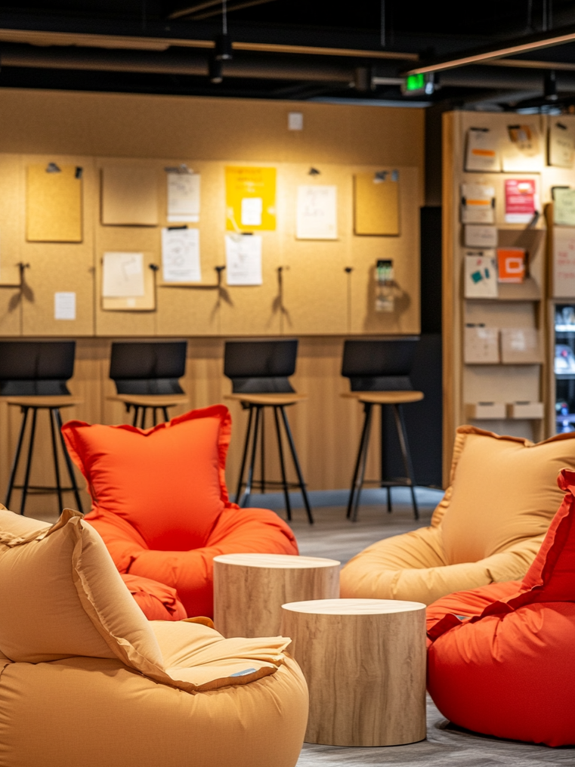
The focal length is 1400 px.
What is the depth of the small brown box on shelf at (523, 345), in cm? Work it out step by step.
Edge pixels: (500, 345), (540, 345)
Real size ≈ 30.9 cm
Size in the image = 540 - 500 = 40 px
Depth = focal length * real size / size in the image = 1400 * 30.9 / 40 = 1081.5 cm
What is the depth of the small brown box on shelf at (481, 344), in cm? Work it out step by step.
Edge pixels: (479, 325), (479, 363)
Real size ≈ 29.8 cm
Size in the image = 363 - 325 = 38 px
Depth = focal length * real size / size in the image = 1400 * 29.8 / 38 = 1097.9 cm
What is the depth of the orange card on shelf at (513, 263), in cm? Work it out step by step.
Edge pixels: (511, 248), (511, 283)
Real size ≈ 27.2 cm
Size in the image = 283 - 248 = 35 px
Depth = focal length * real size / size in the image = 1400 * 27.2 / 35 = 1088.0 cm
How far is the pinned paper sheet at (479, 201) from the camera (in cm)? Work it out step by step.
Edge pixels: (477, 184), (477, 223)
Real size ≈ 30.2 cm
Size in the image = 223 - 184 = 39 px
Depth = focal length * real size / size in the image = 1400 * 30.2 / 39 = 1084.1 cm
